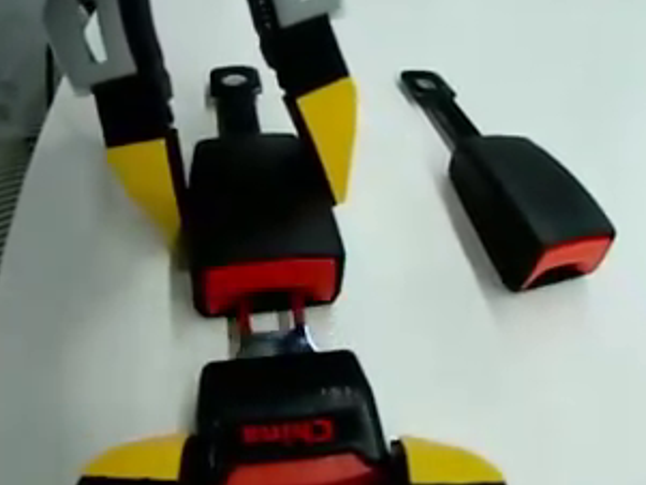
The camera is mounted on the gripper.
- Tell which is farther away: the spot at pixel (91,325) or the spot at pixel (243,39).
- the spot at pixel (243,39)
- From the camera, how far is the spot at pixel (632,434)?
- about 5.3 in
- Tell me how far it is between the spot at pixel (348,252) and the spot at pixel (243,39).
- about 7.4 in
- How far into the scene is the spot at pixel (348,252), counting from the camera?
- about 6.9 in
- What margin of depth does the spot at pixel (217,69) have over the spot at pixel (224,475)?
- about 5.8 in
